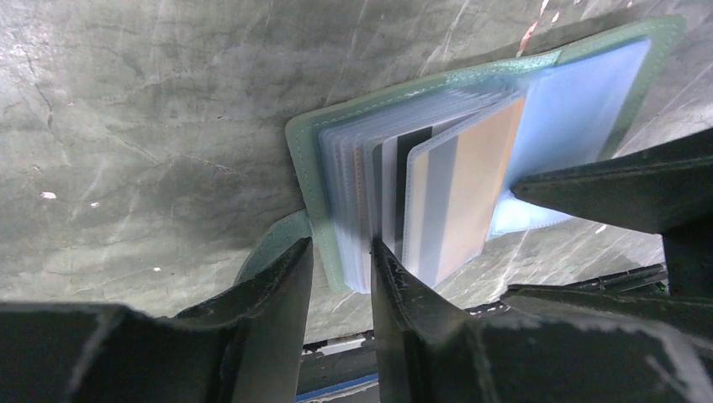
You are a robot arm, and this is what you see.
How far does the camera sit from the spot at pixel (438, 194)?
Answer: approx. 5.1 inches
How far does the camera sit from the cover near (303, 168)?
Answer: approx. 5.0 inches
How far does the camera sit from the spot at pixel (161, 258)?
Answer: approx. 5.3 inches
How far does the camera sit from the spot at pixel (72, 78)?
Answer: approx. 3.4 inches
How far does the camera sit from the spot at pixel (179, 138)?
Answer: approx. 4.2 inches
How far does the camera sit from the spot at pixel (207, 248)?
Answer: approx. 5.5 inches
